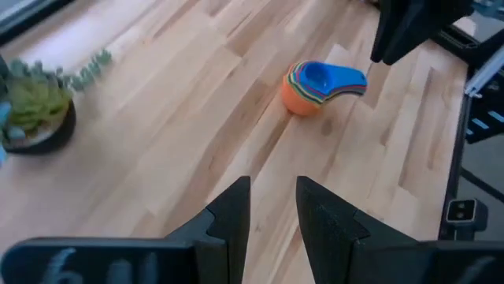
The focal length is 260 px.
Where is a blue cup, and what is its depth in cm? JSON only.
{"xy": [323, 76], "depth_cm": 40.6}
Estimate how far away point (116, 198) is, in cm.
32.7
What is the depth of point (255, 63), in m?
0.467
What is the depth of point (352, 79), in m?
0.414
